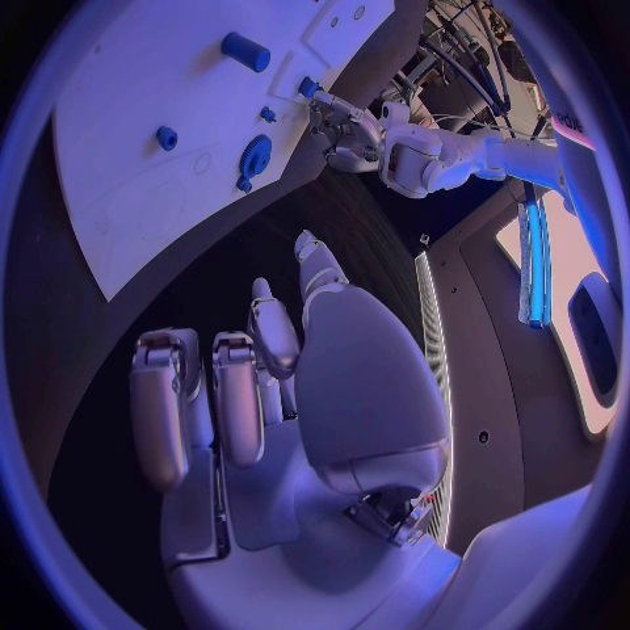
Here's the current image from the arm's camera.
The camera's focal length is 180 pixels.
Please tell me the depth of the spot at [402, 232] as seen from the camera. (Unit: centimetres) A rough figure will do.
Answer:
about 237 cm
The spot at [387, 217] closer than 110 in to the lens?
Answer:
yes
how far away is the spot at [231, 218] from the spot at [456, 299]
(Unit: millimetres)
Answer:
about 2466 mm
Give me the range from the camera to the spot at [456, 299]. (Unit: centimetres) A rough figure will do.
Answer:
about 177 cm
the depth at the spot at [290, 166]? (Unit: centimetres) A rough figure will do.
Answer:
about 41 cm
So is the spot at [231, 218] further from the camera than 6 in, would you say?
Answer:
yes
